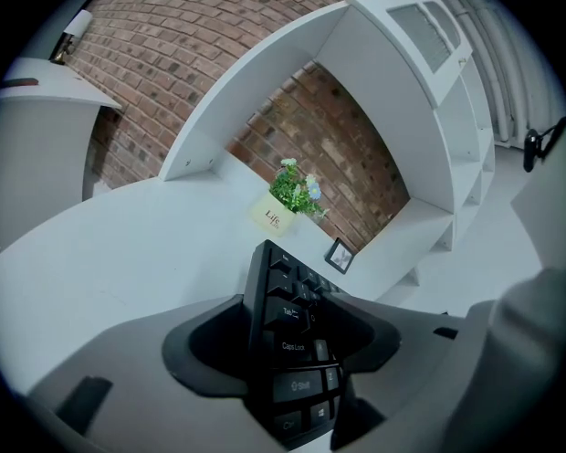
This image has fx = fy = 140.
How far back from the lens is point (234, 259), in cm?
19.4
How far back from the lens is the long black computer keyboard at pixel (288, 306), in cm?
9.6
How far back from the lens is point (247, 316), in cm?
8.3
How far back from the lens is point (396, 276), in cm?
41.4
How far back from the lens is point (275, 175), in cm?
49.4
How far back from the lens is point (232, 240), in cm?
22.5
